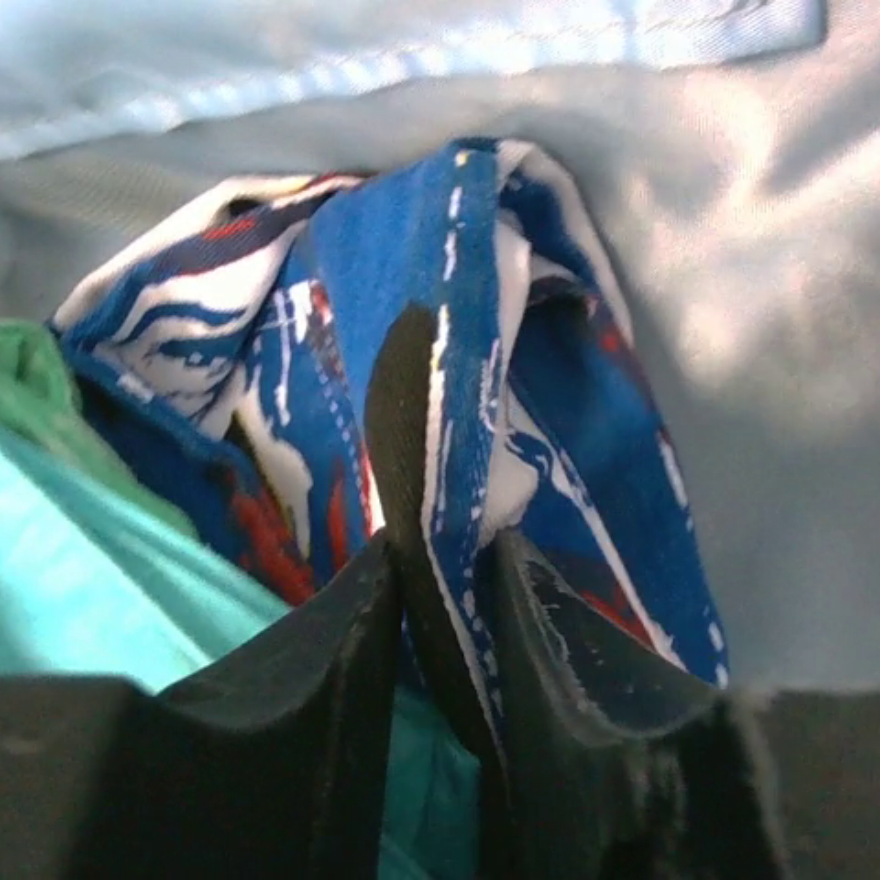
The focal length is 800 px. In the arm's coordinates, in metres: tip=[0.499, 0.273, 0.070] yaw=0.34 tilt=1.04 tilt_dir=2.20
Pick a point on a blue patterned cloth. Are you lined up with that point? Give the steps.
Blue patterned cloth: pixel (530, 367)
Going straight down, the gripper lands at: (555, 541)
Gap right in the image ≈ 0.017 m (measured in the arm's xy plane; from this camera angle, the point appears left of the landing spot)
Gap up in the image ≈ 0.032 m
Image right, in the arm's axes = (cos(yaw), sin(yaw)) = (cos(0.34), sin(0.34)) = (0.943, 0.333)
Image up, in the arm's axes = (-sin(yaw), cos(yaw)) = (-0.333, 0.943)
Move = gap right × image right + gap up × image up = 0.017 × (0.943, 0.333) + 0.032 × (-0.333, 0.943) = (0.005, 0.036) m
New position = tip + move = (0.499, 0.273) + (0.005, 0.036) = (0.504, 0.309) m
Length of the move = √(0.005² + 0.036²) = 0.036 m
Lined up (within 0.02 m)? 0.036 ≥ 0.02, so no
